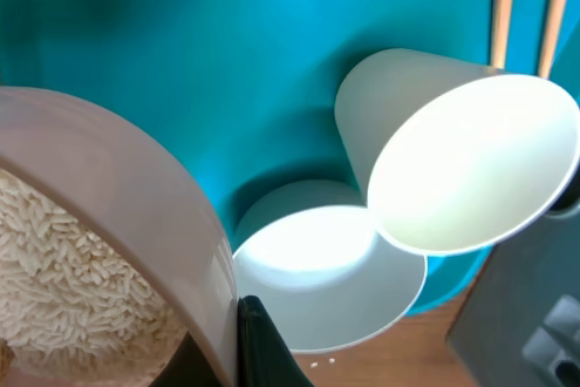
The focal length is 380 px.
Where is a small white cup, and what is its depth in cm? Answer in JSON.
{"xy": [469, 201], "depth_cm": 16.7}
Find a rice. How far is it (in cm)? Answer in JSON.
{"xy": [31, 283], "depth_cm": 11.6}
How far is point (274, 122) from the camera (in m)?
0.215
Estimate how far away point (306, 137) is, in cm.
22.0
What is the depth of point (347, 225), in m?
0.251
